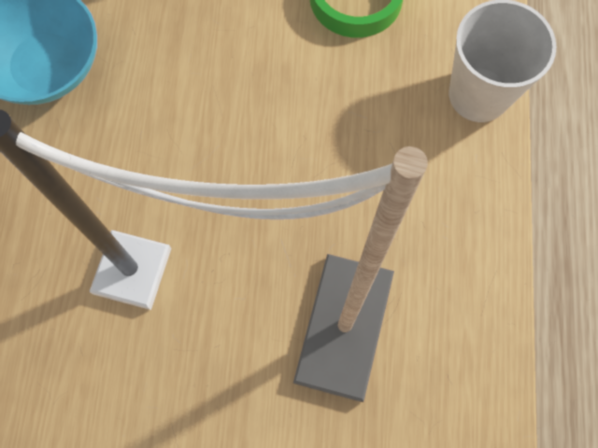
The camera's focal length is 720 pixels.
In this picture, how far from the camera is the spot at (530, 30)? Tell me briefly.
About 62.2 cm.
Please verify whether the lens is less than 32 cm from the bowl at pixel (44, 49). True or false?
false
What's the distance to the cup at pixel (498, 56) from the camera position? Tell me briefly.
Depth: 67.0 cm.
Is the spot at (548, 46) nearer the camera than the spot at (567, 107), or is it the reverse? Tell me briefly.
Closer: the spot at (548, 46)
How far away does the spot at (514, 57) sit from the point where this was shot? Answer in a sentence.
Its depth is about 65.7 cm.
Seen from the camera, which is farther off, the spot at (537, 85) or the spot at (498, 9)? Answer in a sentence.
I'd go with the spot at (537, 85).
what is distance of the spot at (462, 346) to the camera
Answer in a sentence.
I'd estimate 61.6 cm.
